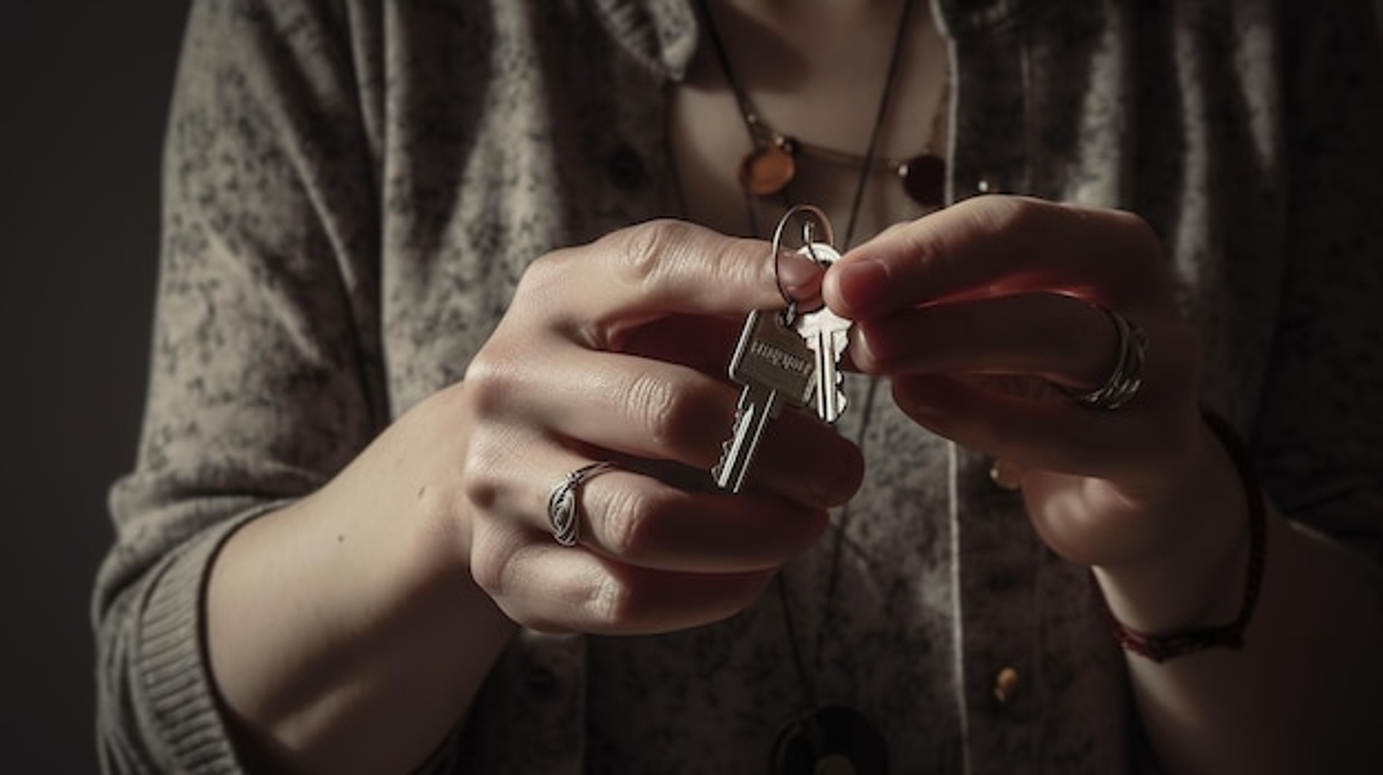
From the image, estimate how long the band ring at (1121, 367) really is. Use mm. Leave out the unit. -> 18
